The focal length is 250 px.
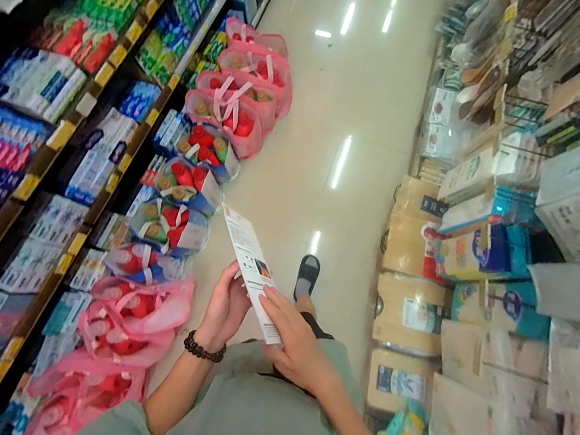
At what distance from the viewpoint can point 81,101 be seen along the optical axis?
3.134 ft

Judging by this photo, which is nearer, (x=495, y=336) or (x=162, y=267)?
(x=495, y=336)

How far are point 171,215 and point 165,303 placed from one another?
17.96 inches

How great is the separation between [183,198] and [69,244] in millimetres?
531

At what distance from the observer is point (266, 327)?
0.375 meters

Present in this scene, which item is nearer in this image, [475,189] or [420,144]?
[475,189]

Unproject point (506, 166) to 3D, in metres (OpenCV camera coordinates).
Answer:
(0.800, -0.187, 0.915)

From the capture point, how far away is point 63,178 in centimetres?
115.0

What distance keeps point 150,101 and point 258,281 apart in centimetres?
132.8

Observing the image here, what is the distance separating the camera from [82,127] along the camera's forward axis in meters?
1.147

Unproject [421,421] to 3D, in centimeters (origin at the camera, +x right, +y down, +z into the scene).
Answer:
(56.6, 88.1, 107.3)

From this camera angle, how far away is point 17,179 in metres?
0.859

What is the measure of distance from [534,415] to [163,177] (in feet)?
5.869

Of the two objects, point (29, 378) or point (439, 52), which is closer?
point (29, 378)

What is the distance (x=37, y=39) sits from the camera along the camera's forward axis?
3.068 feet

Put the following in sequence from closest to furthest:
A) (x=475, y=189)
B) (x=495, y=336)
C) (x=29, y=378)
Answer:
(x=495, y=336) → (x=475, y=189) → (x=29, y=378)

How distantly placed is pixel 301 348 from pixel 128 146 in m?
1.331

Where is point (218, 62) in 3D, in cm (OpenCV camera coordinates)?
(-46.7, -101.5, 162.8)

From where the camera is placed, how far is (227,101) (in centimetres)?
147.2

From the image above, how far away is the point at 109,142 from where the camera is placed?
1214mm

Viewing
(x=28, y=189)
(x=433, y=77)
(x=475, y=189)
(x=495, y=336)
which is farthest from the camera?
(x=433, y=77)

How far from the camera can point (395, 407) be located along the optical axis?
1132mm

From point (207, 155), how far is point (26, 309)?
3.439ft
